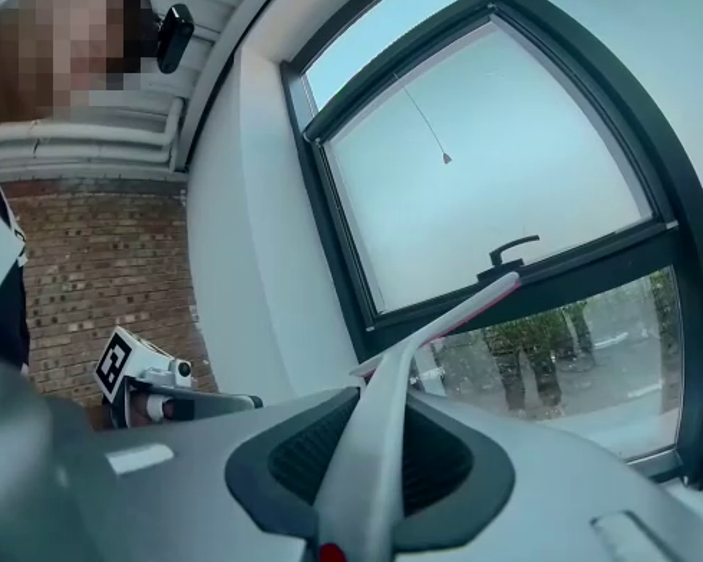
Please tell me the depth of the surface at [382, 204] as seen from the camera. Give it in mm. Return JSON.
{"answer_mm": 709}

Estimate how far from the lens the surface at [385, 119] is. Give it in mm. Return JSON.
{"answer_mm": 675}

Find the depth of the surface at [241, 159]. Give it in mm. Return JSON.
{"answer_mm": 629}

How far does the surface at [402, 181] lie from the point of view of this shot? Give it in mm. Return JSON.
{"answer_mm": 651}

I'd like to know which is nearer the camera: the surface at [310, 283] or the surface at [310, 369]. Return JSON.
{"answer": "surface at [310, 369]"}

